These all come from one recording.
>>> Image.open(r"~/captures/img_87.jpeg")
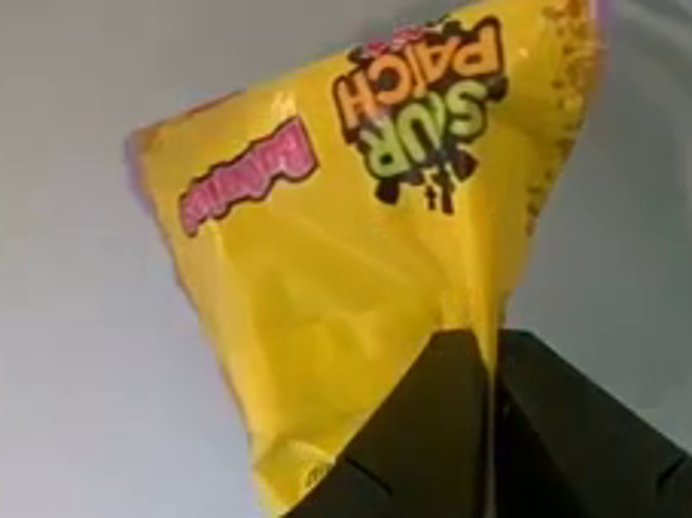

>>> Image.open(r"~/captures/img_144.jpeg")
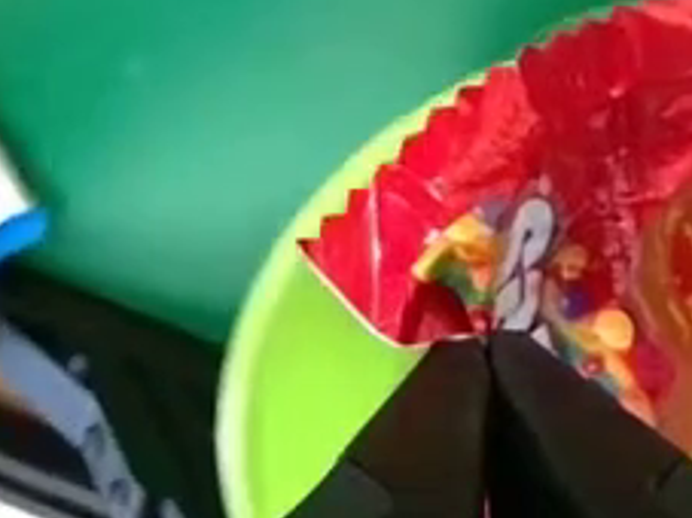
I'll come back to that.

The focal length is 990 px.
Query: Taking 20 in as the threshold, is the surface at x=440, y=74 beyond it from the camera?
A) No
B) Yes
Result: A
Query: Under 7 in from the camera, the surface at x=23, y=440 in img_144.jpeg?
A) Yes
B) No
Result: B
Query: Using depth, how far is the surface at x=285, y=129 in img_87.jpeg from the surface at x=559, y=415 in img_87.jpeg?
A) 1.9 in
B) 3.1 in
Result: A
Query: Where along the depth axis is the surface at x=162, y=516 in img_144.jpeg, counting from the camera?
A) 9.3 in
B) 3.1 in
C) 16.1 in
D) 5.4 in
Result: A
